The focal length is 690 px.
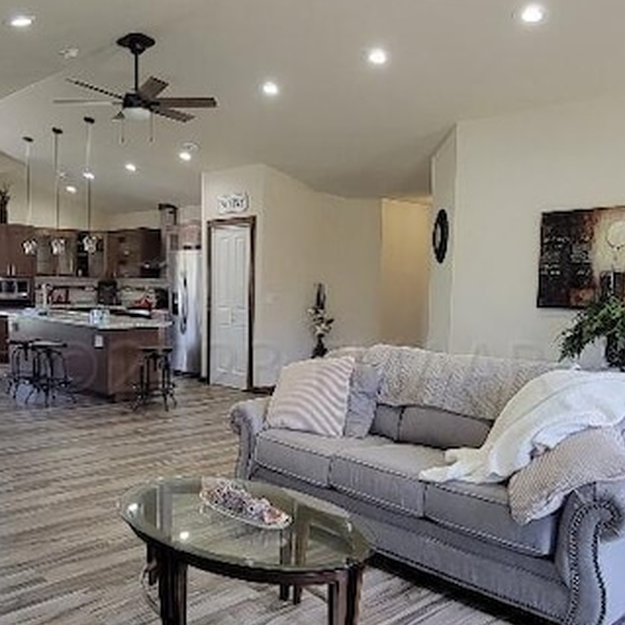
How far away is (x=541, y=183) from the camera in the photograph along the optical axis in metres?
5.55

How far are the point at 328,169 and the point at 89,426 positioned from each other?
3875mm

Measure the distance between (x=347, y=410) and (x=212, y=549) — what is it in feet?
5.58

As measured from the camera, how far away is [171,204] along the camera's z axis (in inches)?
433

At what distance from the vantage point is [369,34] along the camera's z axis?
5.08 metres

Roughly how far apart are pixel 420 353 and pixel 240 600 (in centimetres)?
176

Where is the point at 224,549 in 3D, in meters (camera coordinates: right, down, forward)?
(-0.30, 0.82, 2.31)

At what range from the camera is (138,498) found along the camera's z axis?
279cm

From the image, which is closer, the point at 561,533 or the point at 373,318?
the point at 561,533

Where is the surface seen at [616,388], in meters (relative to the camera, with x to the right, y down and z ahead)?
(1.27, 0.33, 2.92)

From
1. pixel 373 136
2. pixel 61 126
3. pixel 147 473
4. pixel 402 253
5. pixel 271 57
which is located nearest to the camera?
pixel 147 473

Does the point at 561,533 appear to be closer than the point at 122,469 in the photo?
Yes

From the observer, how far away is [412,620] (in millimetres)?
2793

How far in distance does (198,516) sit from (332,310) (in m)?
6.51

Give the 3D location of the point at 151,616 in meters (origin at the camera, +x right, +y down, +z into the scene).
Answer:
(-0.66, 1.25, 2.74)

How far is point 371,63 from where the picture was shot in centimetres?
549

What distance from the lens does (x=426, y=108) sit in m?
6.00

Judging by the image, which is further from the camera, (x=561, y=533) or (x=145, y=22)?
(x=145, y=22)

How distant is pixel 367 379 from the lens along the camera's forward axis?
157 inches

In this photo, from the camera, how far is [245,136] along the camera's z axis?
7538mm

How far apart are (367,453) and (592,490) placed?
119cm

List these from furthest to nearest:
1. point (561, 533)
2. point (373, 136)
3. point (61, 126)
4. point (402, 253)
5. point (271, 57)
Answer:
point (402, 253), point (61, 126), point (373, 136), point (271, 57), point (561, 533)

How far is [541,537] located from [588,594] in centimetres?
25
